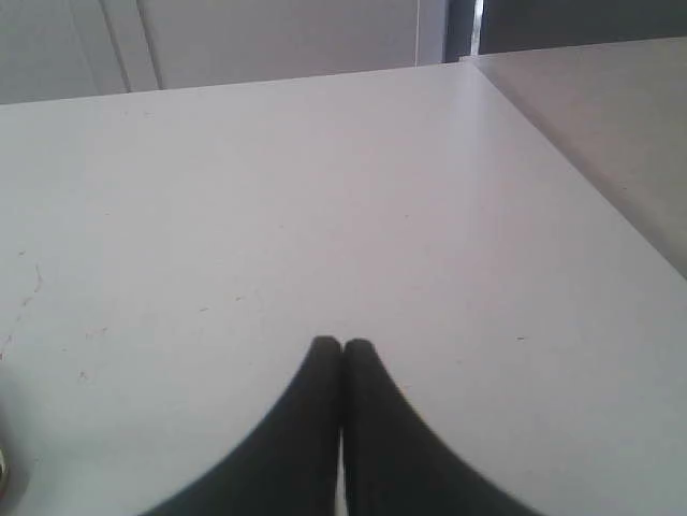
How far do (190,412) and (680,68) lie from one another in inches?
26.02

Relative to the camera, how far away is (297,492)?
0.199 feet

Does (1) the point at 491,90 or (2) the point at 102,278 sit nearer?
(2) the point at 102,278

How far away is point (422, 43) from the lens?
96.4 centimetres

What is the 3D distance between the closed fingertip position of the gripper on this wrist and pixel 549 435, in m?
0.198

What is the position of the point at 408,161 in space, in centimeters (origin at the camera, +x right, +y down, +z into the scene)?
(6.3, -6.9, 50.0)

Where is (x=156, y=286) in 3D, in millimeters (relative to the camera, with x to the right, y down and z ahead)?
(-135, 38, 387)

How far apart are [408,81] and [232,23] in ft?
1.329

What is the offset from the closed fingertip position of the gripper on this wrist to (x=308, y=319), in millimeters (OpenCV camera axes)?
(-24, 22, 228)

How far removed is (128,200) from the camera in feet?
1.582

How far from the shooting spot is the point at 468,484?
62 millimetres

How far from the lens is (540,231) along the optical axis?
40.1cm

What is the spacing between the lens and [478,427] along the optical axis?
0.279 m

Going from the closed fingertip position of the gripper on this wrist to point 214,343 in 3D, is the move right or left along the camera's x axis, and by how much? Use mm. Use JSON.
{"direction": "left", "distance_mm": 84}

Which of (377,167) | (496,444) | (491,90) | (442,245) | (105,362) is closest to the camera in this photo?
(496,444)

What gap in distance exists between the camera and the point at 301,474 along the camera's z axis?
0.065 metres

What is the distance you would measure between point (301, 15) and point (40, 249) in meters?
0.643

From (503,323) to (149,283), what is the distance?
250 millimetres

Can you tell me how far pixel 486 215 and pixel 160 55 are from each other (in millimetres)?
724

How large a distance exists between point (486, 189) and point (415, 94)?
217mm

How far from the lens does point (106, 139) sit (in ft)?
1.926

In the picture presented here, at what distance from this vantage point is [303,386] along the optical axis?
3.52 inches

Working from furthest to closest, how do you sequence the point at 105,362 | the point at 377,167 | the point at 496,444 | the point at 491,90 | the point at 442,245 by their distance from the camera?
the point at 491,90 > the point at 377,167 > the point at 442,245 > the point at 105,362 > the point at 496,444

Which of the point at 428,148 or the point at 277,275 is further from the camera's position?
the point at 428,148

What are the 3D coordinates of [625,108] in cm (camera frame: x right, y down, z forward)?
(29.8, -13.3, 56.2)

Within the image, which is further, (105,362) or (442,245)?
(442,245)

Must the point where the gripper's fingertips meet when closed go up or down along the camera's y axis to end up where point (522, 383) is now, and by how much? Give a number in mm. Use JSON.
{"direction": "down", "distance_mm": 50}
